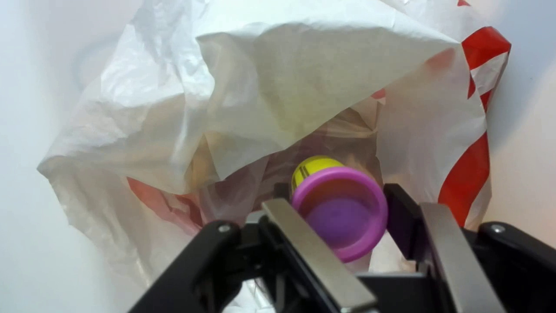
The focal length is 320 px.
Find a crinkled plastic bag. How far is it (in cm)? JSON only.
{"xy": [246, 85], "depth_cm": 16.3}
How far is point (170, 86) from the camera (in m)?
0.186
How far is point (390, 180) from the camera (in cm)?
25.8
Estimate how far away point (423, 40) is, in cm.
15.5
